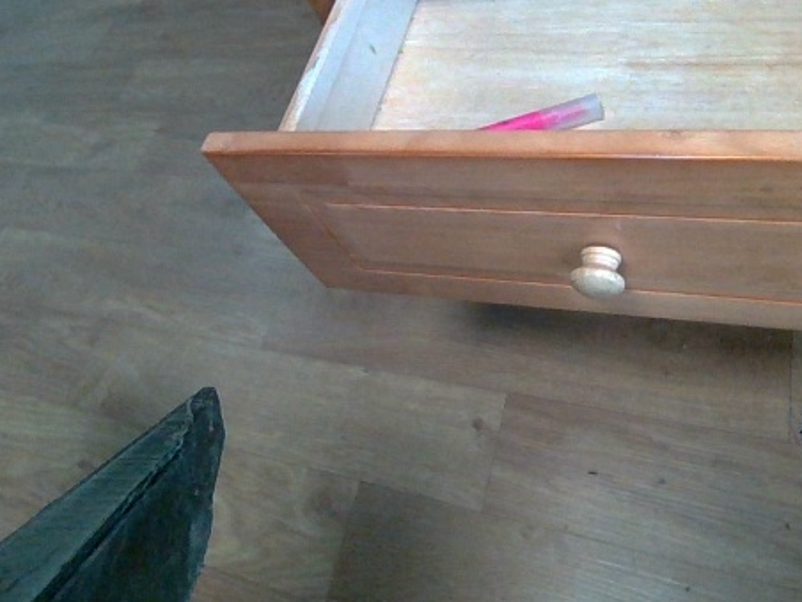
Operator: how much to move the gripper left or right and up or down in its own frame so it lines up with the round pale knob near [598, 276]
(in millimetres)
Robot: Shift 62 mm to the right and 99 mm down.
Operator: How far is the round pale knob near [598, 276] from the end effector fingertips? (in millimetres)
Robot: I estimate 225 mm.
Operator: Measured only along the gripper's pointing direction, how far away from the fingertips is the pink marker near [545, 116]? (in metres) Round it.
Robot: It's 0.32 m.
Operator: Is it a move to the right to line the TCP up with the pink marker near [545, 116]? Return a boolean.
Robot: True
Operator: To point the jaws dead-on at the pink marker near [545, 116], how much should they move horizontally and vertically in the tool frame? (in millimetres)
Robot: The sideways and vertical offset from the gripper's axis to the pink marker near [545, 116] is 52 mm to the right and 70 mm down.
